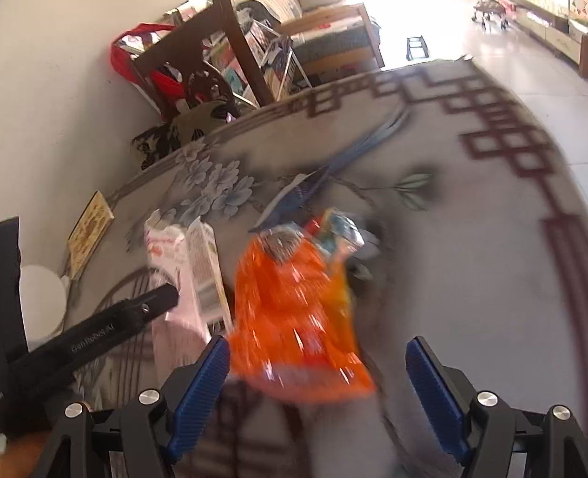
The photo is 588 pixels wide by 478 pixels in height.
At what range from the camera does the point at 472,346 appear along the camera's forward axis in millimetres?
140

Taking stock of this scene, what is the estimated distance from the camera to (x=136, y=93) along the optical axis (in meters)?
0.825

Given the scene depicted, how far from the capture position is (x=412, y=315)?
0.551 feet

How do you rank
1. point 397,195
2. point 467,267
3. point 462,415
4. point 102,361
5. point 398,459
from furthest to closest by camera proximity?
point 102,361 > point 397,195 > point 467,267 > point 398,459 > point 462,415

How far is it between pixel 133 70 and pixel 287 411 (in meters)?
1.015

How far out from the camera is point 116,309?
12.9 cm

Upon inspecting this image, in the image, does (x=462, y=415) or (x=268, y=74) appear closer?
(x=462, y=415)

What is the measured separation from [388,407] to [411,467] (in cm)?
4.3

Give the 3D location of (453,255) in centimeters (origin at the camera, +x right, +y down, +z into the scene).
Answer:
(10.9, 0.9, 17.5)

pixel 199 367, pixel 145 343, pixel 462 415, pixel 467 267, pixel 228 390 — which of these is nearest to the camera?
pixel 462 415

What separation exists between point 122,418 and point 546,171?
30.4 cm

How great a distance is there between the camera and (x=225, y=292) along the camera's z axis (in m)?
0.247

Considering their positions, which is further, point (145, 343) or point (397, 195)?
point (145, 343)

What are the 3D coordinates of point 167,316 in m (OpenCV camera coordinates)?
(-0.099, 0.057, 0.199)

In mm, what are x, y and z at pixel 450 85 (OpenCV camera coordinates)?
(176, -186, 264)

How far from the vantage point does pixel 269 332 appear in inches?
6.26

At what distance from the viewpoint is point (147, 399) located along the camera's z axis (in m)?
0.068

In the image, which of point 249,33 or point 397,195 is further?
point 249,33

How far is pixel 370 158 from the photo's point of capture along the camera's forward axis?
25.4 centimetres

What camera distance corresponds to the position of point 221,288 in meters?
0.235

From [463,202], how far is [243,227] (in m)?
0.202

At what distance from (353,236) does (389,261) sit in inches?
1.37

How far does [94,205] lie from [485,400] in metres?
0.748
